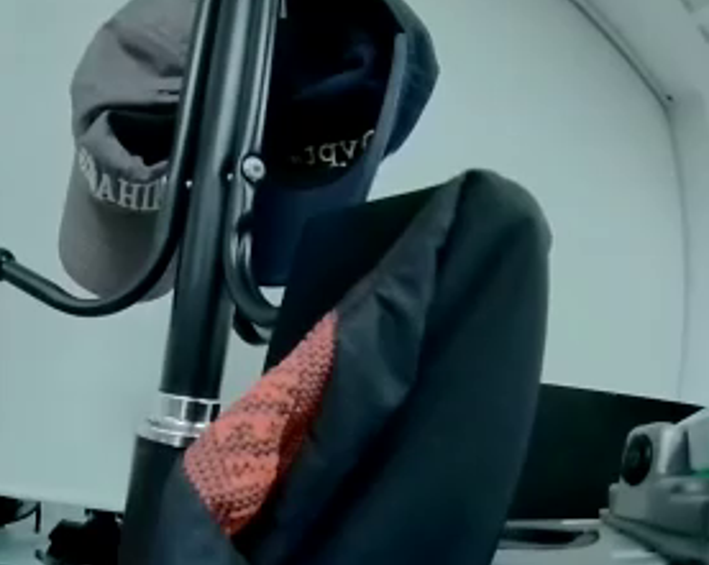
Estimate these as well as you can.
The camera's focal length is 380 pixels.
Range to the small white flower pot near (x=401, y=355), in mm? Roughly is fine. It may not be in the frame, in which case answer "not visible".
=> not visible
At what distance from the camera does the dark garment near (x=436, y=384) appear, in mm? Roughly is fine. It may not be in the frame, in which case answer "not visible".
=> About 110 millimeters from the camera.
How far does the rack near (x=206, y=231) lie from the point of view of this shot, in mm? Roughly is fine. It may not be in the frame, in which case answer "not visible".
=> Around 175 millimeters.
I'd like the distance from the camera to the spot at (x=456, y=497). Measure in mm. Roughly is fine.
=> Looks like 98 millimeters.
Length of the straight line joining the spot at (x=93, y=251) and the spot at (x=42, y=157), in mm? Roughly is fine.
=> roughly 351 millimeters
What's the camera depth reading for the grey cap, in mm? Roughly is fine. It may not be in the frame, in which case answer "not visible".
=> Its depth is about 198 millimeters.
